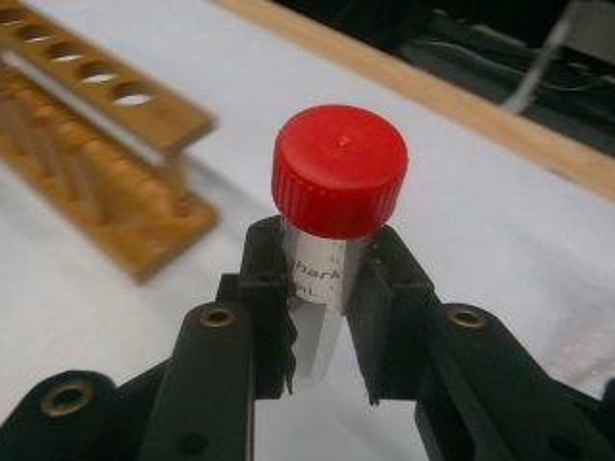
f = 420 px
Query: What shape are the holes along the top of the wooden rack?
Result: The holes in the wooden rack are round.
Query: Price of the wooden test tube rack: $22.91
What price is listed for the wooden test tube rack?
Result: The wooden test tube rack is listed at $22.91.
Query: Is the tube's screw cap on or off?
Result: On the tube
Query: Work out which of the red-capped test tube at (331, 260) and the spot at (479, 66) is closer to the camera.
Result: the red-capped test tube at (331, 260)
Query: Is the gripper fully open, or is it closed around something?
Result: The gripper is closed around a tube.
